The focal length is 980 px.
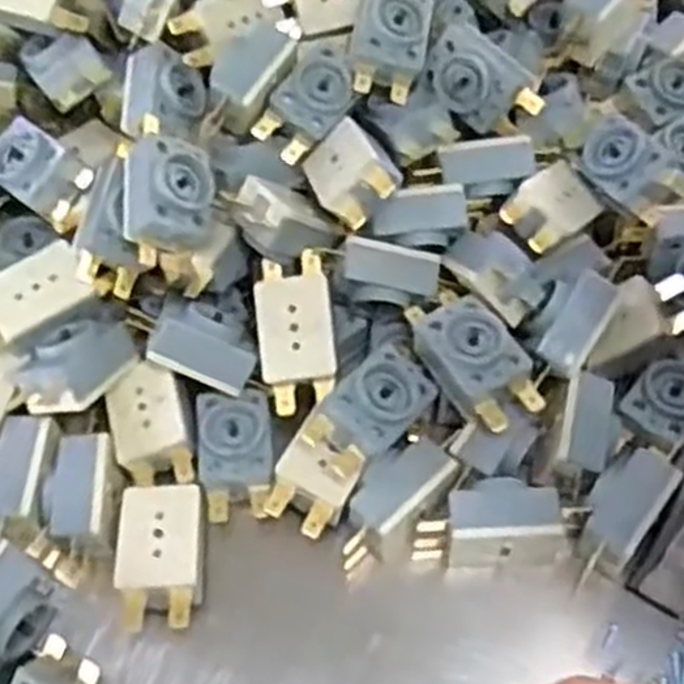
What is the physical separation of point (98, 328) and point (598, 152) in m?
0.201

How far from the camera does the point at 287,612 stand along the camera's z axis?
0.349 metres

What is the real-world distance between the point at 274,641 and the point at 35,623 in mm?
80

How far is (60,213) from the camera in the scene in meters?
0.367

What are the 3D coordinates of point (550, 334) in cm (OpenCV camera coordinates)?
(7.4, -0.3, 34.8)

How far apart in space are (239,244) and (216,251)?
1.2 cm

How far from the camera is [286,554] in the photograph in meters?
0.364

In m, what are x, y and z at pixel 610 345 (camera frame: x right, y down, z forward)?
(0.098, 0.001, 0.361)

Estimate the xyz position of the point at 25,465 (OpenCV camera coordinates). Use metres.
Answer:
(-0.111, 0.043, 0.343)

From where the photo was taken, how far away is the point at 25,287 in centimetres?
35.3

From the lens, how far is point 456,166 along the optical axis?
1.236 feet

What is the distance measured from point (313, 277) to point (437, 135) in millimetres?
77

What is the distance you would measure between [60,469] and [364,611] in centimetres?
11.7

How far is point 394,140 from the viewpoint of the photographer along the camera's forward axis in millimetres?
377

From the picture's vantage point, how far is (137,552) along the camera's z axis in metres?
0.325

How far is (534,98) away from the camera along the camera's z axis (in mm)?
381

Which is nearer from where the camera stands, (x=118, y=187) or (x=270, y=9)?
(x=118, y=187)

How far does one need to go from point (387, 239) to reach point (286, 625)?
0.143m

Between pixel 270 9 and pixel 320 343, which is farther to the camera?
pixel 270 9

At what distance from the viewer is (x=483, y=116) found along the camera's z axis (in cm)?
38.5
